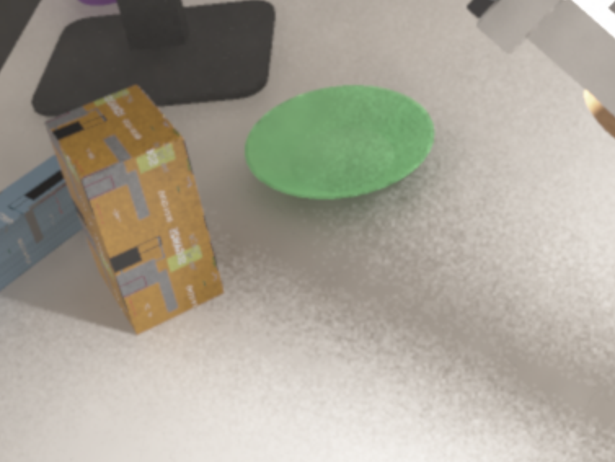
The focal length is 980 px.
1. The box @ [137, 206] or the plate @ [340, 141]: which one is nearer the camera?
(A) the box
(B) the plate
A
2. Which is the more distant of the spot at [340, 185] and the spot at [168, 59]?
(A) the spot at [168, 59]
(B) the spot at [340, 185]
A
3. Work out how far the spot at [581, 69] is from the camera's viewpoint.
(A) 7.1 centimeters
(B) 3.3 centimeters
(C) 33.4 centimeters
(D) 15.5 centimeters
C
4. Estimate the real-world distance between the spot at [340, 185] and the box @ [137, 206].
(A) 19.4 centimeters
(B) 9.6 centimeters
A
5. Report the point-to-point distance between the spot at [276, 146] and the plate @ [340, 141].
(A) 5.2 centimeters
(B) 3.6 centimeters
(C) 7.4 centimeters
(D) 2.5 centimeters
A
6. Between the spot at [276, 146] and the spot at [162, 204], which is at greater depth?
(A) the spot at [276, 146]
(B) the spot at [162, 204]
A
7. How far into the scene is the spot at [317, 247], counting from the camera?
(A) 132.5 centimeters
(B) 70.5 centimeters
B
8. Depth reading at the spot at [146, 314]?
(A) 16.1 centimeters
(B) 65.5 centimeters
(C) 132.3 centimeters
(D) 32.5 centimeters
B
